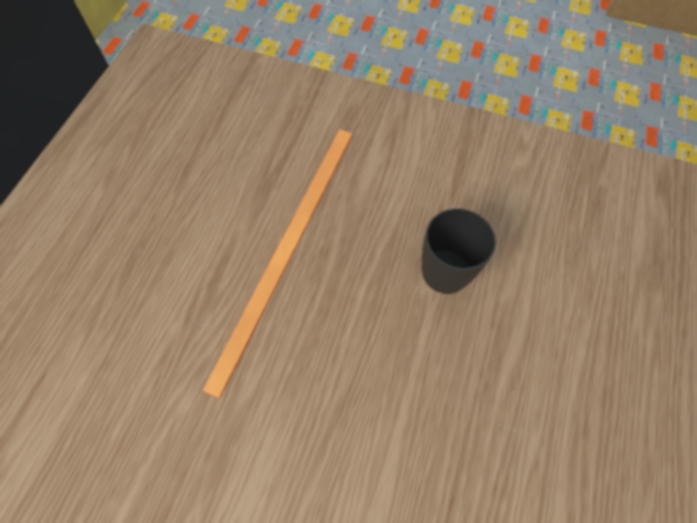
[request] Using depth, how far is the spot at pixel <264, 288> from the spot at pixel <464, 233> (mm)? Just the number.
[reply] 176
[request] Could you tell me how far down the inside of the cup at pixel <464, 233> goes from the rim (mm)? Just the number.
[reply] 59
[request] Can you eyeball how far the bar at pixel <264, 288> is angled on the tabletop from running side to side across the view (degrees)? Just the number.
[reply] 68
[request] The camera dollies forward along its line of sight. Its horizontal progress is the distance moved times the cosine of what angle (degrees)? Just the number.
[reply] 64
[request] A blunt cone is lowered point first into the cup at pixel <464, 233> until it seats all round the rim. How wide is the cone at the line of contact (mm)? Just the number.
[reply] 51
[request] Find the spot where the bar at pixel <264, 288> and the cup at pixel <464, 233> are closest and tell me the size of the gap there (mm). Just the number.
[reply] 109
